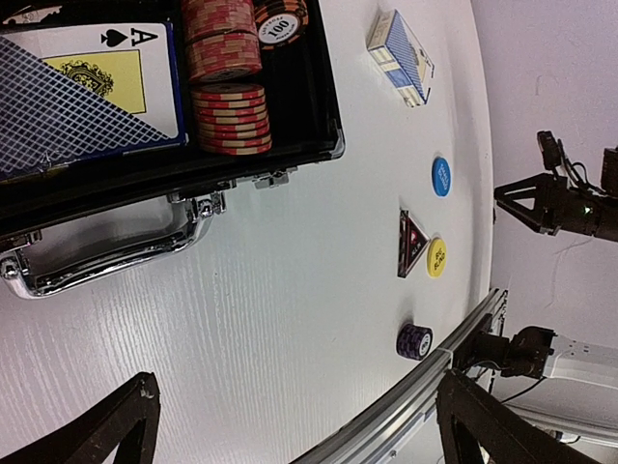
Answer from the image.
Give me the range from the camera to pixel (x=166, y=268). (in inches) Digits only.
6.7
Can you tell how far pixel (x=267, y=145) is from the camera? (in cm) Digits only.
15.9
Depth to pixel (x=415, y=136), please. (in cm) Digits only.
34.7
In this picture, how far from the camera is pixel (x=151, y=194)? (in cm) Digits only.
12.6
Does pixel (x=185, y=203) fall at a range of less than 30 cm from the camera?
yes
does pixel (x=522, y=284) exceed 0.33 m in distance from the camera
yes
